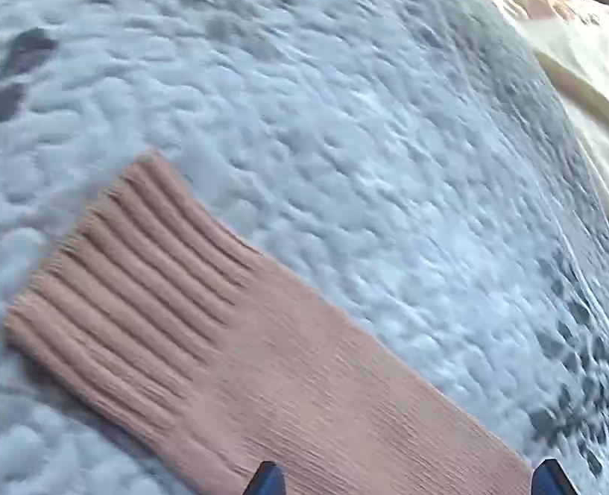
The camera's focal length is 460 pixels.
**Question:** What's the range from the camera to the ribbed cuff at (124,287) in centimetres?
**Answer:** 16.1 cm

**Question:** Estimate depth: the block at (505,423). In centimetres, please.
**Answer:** I can't see the block here.

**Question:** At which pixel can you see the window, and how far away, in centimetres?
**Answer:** This image doesn't seem to have a window in it.

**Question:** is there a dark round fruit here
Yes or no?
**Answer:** no

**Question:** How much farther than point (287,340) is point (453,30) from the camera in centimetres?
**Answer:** 19.1 cm

